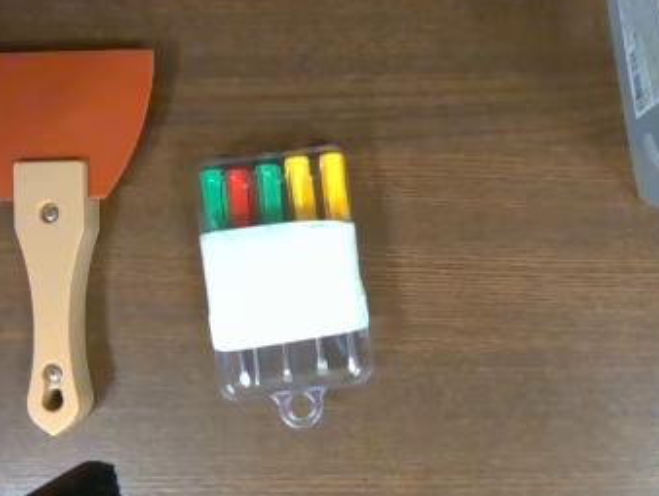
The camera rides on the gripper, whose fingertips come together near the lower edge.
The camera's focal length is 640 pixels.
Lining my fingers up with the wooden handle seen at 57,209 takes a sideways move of sixteen centimetres to the left.
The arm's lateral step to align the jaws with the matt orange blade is seventeen centimetres to the left.
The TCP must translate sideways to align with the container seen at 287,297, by five centimetres to the left.
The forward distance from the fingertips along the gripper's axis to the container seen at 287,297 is eighteen centimetres.
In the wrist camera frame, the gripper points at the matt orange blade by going up.
